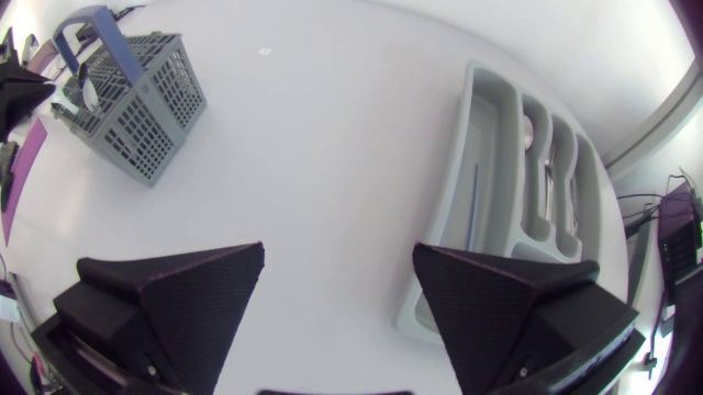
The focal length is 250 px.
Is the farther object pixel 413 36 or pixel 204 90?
pixel 413 36

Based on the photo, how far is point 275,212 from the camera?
24.3cm

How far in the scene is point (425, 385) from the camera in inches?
6.93

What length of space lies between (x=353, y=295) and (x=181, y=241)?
18.4cm

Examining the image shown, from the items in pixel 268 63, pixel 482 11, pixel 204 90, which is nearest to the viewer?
pixel 204 90

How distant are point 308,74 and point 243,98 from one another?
9.7 centimetres

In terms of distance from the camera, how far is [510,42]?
0.42 meters

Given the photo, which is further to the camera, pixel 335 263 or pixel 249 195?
pixel 249 195

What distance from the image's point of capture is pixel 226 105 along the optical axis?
29.8 cm

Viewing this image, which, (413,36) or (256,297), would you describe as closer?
(256,297)

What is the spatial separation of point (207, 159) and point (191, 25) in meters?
0.39

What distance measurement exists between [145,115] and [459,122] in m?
0.33

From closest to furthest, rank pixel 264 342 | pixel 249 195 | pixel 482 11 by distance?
pixel 264 342
pixel 249 195
pixel 482 11

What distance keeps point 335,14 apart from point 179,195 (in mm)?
427

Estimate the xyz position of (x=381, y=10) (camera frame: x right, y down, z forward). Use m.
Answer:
(0.086, -0.375, 0.437)

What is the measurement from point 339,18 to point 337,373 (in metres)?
0.55

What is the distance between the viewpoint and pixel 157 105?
0.20 meters

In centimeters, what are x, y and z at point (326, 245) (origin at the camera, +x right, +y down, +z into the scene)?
(-1.4, 5.7, 23.3)

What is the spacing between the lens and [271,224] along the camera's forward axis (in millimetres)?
237

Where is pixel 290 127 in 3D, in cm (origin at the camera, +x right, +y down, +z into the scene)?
(-6.0, -6.8, 28.7)

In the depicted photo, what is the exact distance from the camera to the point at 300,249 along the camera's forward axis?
9.04 inches

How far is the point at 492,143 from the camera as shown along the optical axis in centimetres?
30.1

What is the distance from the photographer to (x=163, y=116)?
0.698ft
